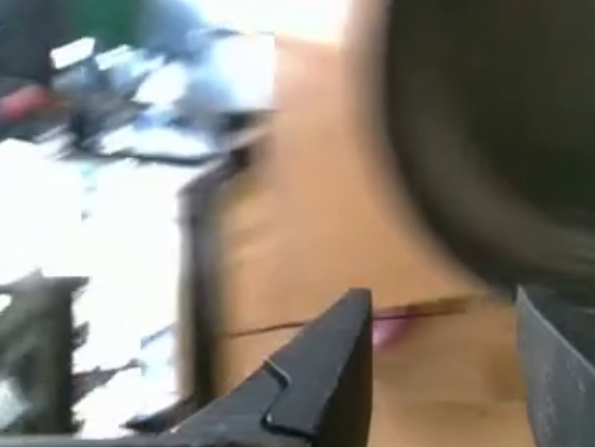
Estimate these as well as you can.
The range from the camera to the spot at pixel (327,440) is 6.3 centimetres.
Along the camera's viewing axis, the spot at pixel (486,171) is 19.3 centimetres out.
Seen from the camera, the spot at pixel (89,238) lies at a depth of 325.1 centimetres.
